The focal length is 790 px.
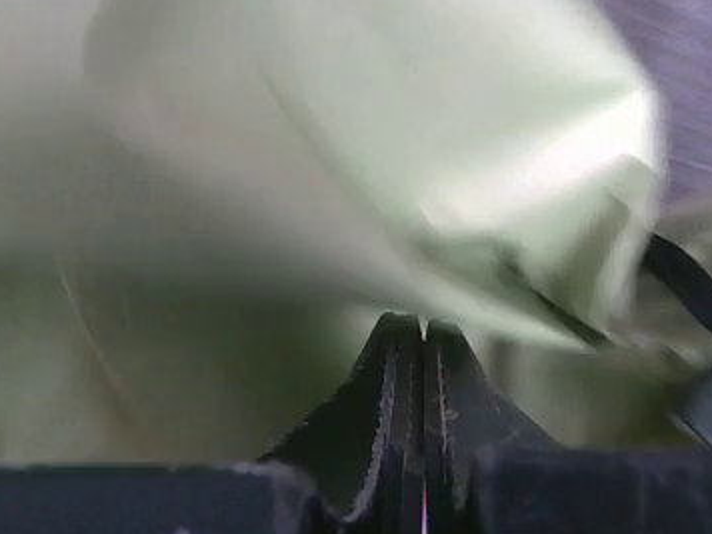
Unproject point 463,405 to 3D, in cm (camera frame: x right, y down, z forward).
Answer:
(1.3, 1.7, 9.7)

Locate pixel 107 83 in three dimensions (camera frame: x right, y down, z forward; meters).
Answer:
(-0.052, -0.038, 0.168)

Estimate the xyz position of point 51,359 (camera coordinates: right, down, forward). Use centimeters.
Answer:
(-6.5, 2.0, 17.6)

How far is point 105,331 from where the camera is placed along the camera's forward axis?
0.601 ft

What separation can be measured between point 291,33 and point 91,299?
0.240 feet

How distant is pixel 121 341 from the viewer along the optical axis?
0.18 metres

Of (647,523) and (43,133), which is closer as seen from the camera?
(647,523)

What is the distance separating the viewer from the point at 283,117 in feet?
0.57

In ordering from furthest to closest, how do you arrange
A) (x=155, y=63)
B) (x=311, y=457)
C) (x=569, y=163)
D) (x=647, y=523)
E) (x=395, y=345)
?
(x=155, y=63) → (x=569, y=163) → (x=395, y=345) → (x=311, y=457) → (x=647, y=523)

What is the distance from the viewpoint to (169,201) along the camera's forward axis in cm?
17.7

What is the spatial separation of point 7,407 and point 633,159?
0.452ft

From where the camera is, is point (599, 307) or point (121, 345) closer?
point (599, 307)

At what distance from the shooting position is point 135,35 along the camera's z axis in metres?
0.17

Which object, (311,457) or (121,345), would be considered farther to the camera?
(121,345)

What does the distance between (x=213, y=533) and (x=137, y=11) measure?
15.4 centimetres

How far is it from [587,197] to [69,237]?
0.11 metres

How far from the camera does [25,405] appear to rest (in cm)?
17.4

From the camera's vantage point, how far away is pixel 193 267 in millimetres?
182

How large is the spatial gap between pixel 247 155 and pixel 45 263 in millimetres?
48

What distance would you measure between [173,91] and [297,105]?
2.6 cm

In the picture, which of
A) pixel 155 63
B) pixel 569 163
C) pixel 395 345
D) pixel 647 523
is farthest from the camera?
pixel 155 63

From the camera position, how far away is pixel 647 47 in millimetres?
237

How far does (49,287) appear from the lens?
0.573 ft
